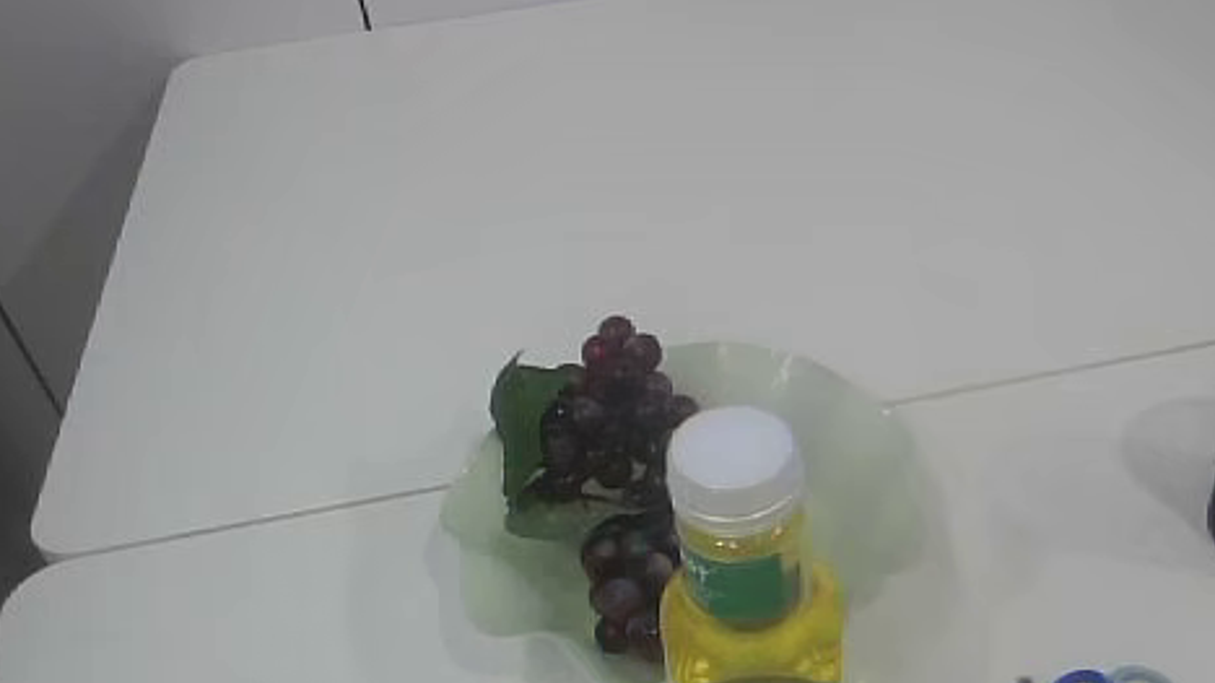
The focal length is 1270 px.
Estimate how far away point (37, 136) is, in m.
1.103
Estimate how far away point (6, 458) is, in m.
1.326
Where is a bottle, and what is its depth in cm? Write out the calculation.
Pixel: (748, 611)
Edges: (666, 646), (842, 640)
Apparent size = √((842 - 666)² + (646 - 640)²) = 176 px
True size ≈ 5.7 cm
Distance from the camera = focal length · true size / apparent size = 1270 · 5.7 / 176 = 41.1 cm
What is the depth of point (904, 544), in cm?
56.6
